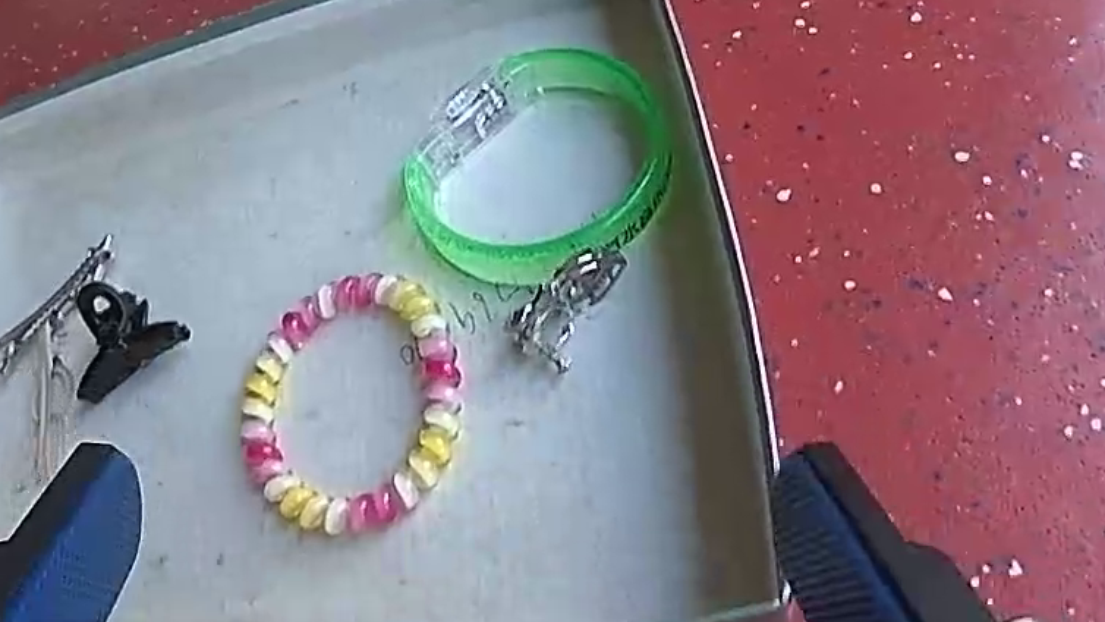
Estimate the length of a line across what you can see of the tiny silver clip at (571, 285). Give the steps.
Real span ≈ 3.0 cm
Edge pixels: (532, 355), (593, 247)
Span in the image = √((593 - 532)² + (355 - 247)²) = 124 px
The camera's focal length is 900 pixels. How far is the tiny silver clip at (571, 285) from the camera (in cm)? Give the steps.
Depth = focal length × real span / span in the image = 900 × 3.0 / 124 = 21.8 cm
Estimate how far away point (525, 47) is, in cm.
29.1
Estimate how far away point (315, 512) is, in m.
0.210
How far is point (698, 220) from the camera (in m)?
0.218
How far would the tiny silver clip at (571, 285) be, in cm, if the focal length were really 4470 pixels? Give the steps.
Depth = focal length × real span / span in the image = 4470 × 3.0 / 124 = 108.1 cm
